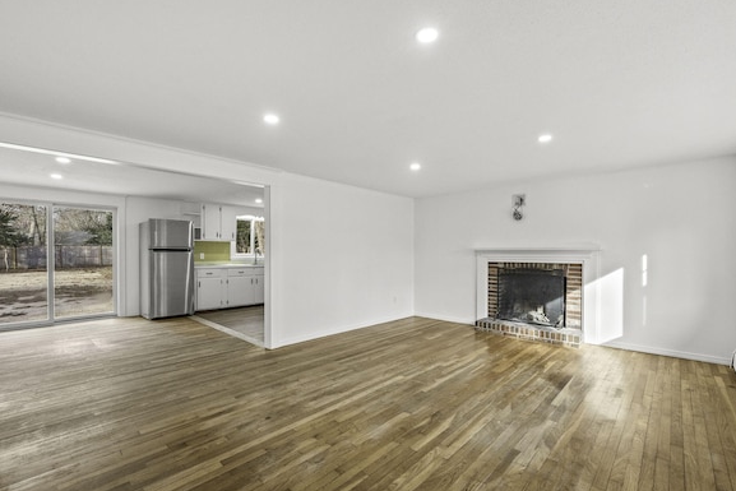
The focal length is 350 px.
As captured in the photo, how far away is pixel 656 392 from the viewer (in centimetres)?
305

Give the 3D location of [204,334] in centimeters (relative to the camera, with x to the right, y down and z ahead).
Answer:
(-249, 137, 523)

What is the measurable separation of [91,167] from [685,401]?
680cm

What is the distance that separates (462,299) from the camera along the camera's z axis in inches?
234

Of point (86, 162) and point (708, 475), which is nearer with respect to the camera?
point (708, 475)

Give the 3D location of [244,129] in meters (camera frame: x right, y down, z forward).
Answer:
(-1.09, -1.02, 3.08)

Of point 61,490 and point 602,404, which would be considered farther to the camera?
point 602,404

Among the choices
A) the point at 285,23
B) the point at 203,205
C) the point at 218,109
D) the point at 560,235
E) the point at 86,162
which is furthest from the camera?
the point at 203,205

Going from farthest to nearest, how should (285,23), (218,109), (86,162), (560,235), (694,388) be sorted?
(560,235), (86,162), (694,388), (218,109), (285,23)

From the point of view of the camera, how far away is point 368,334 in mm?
5129

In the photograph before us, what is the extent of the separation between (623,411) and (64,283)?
8.20 metres

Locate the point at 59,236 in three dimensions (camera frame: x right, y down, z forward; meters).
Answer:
(-5.47, -0.15, 6.13)

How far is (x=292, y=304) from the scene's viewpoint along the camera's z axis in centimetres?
472

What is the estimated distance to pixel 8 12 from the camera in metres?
1.60

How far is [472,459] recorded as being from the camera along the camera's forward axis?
2.04 meters

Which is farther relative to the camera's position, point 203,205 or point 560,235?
point 203,205

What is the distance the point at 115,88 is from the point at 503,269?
519 cm

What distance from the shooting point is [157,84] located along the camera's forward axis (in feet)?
7.44

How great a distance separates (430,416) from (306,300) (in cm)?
274

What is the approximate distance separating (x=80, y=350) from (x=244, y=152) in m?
3.33

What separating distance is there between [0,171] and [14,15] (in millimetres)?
4498

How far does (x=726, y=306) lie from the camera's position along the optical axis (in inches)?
150

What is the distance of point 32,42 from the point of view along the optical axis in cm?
183
